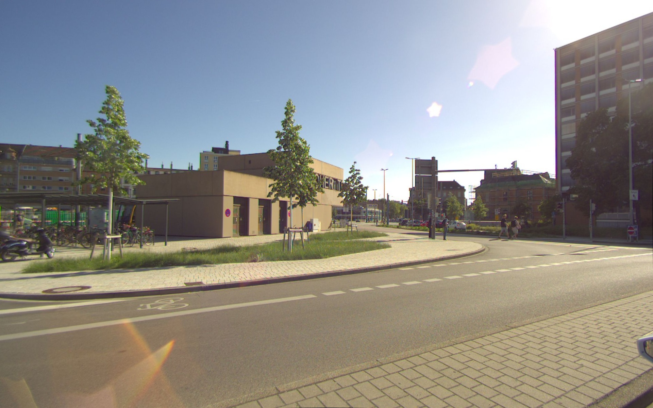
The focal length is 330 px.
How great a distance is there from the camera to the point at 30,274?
862 centimetres

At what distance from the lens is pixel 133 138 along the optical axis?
11225mm

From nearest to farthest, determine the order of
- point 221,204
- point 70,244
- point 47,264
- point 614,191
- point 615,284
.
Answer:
point 615,284 < point 47,264 < point 70,244 < point 221,204 < point 614,191

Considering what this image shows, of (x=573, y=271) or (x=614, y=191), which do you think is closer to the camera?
(x=573, y=271)

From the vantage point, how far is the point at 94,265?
33.9 feet

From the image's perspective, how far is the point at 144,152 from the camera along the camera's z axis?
11.6 meters

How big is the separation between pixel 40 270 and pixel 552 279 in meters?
13.5

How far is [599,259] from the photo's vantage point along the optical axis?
36.8 feet

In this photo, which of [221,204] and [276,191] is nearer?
[276,191]

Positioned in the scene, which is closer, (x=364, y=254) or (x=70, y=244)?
(x=364, y=254)

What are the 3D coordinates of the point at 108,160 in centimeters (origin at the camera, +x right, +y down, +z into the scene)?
(-730, -147, 1110)

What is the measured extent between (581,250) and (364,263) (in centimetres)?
1105

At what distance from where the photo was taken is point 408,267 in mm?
9735

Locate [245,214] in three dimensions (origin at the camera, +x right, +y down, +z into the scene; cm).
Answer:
(-644, 60, 2574)

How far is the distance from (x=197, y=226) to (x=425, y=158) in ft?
59.3

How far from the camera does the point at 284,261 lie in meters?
10.8

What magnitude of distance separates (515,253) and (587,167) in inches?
1600

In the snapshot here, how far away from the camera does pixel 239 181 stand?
24852mm

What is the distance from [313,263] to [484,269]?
483cm

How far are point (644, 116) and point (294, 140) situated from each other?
47.5 meters

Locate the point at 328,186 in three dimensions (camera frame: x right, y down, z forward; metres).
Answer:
(-0.05, -2.28, 39.78)

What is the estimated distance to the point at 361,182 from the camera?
2613 cm

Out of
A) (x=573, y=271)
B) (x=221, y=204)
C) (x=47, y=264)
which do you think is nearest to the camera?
(x=573, y=271)
